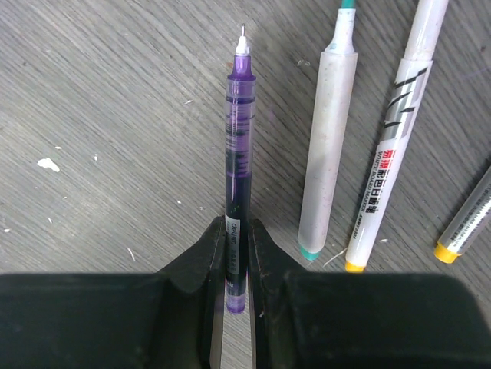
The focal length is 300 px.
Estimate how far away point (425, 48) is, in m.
0.098
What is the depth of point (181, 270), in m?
0.082
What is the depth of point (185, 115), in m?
0.128
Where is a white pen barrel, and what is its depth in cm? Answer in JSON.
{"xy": [336, 68], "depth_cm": 10.4}
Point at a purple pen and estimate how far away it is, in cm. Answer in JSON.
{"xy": [241, 82], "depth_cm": 9.1}
